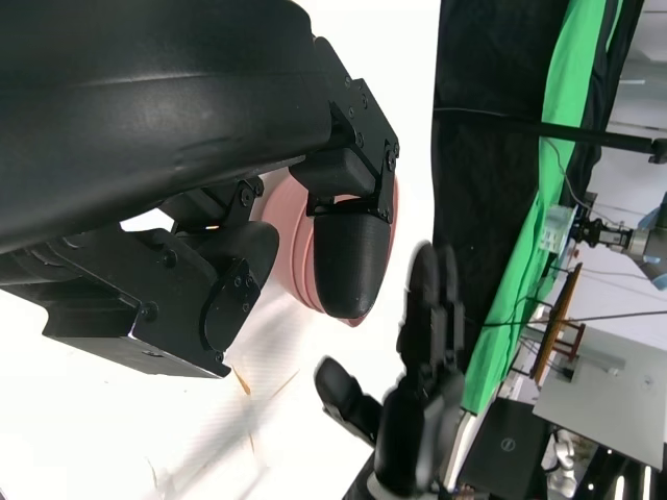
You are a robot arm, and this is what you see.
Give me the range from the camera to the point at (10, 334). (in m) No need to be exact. 0.20
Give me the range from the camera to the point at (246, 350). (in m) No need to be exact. 0.36
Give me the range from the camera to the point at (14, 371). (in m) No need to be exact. 0.21
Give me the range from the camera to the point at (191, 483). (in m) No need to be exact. 0.35
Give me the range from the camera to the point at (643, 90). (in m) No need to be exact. 1.59
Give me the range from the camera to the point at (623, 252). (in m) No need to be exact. 1.23
